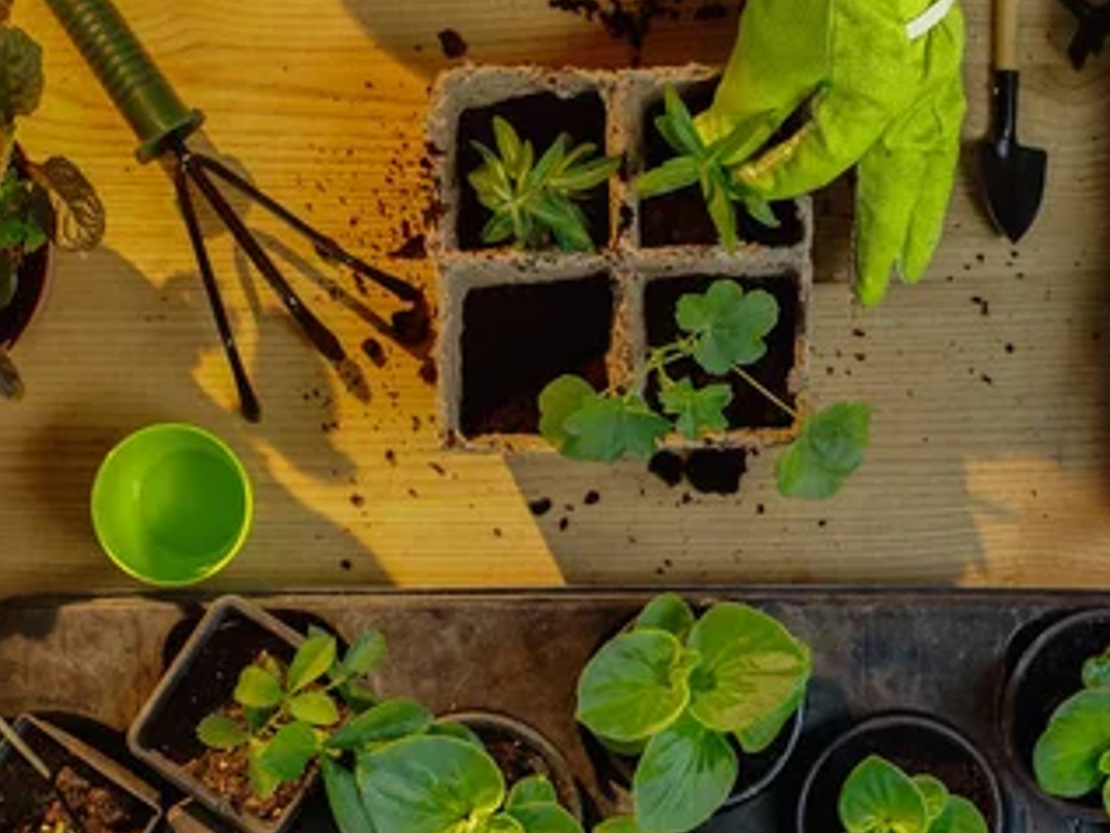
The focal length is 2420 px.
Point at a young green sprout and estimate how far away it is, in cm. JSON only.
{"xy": [537, 190], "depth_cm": 94.2}
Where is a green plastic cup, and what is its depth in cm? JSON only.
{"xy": [173, 505], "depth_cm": 100.6}
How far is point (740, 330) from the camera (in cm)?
92.9
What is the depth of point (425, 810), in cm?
89.6
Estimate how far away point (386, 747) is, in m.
0.890
